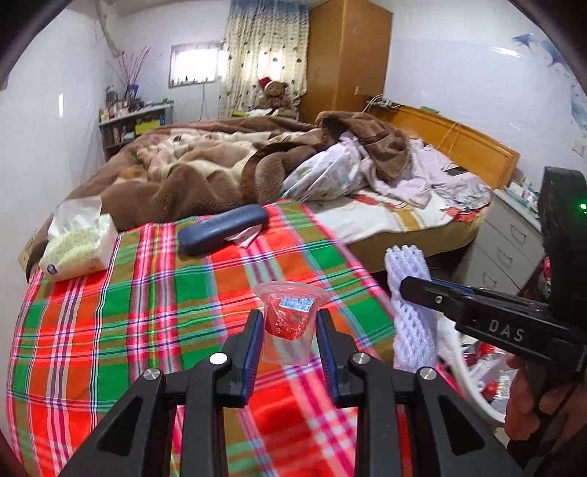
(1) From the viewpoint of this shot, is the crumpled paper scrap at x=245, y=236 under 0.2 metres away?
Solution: No
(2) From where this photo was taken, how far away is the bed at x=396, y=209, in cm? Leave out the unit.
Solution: 71
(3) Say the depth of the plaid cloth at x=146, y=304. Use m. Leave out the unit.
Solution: 0.22
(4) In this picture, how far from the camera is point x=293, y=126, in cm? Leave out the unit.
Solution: 121
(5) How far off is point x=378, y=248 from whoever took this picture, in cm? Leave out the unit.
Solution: 63
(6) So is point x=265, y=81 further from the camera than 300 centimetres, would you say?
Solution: No
